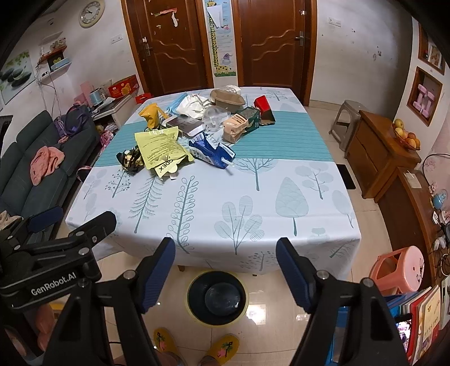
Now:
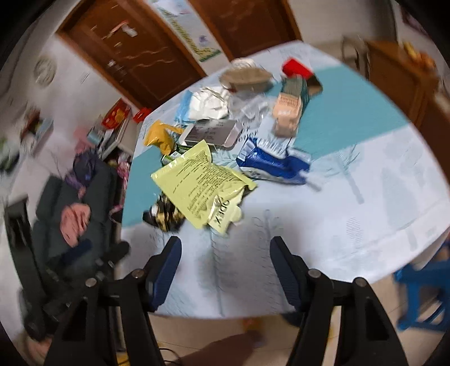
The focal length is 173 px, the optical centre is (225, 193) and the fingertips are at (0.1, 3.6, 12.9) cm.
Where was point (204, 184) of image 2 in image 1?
[164, 147]
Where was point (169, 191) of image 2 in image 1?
[141, 145]
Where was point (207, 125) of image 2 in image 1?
[184, 119]
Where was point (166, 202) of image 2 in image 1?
[136, 150]
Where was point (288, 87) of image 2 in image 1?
[245, 112]
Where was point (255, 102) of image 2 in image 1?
[221, 116]
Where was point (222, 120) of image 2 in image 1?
[196, 119]
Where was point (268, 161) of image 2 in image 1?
[207, 148]
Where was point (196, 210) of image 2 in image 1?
[151, 159]
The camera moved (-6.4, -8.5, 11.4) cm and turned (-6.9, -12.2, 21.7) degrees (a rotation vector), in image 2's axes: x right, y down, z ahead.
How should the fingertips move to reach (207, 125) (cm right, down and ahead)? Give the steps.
In image 1: (184, 119)
Lens distortion: too large to triangulate
Depth by eye ≈ 32.7 cm
Right of the camera ≈ -3.7 cm
Down from the camera ≈ -13.7 cm
From the fingertips = (right, down, depth) − fingertips = (-3.7, -13.7, 32.7) − (0.1, 3.6, 12.9) = (-3.8, -17.3, 19.8) cm
Between the fingers? no
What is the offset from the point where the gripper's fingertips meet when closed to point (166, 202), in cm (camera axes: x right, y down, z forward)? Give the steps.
In image 1: (136, 150)
Lens distortion: significant, but it mostly cancels in the depth
Without the rotation = (136, 150) rotated by (6.9, 12.2, -21.7) degrees = (164, 160)
Shift in y = 160 − 202 = -42 px
Pixels from centre = 160 − 193 = -33 px
Depth = (focal length × move down − pixels from centre × move ahead) ÷ shift = (173 × (-8.5) − (-33) × 11.4) ÷ (-42) = (-1470.5 − (-376.2)) ÷ (-42) = -1094.3 ÷ (-42) = 26.1 cm
Right of the camera ≈ -9.3 cm
Down from the camera ≈ 1.3 cm
From the fingertips = (right, down, depth) − fingertips = (-9.3, 1.3, 26.1) − (0.1, 3.6, 12.9) = (-9.4, -2.3, 13.2) cm
Between the fingers? no
